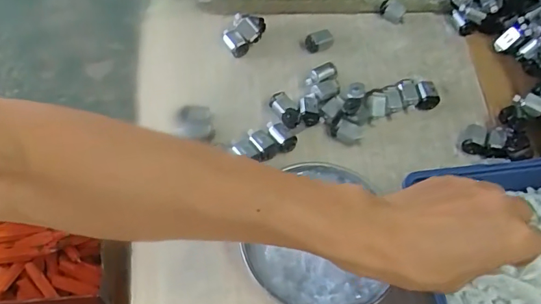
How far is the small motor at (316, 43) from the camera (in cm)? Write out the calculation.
Edge pixels: (303, 46), (333, 37)
Real span ~ 3.4 cm
Span in pixels = sqrt((333 - 303)**2 + (46 - 37)**2) = 31 px
Focal length ~ 450 px
Distance from the camera = focal length * real span / span in pixels = 450 * 3.4 / 31 = 49.4 cm
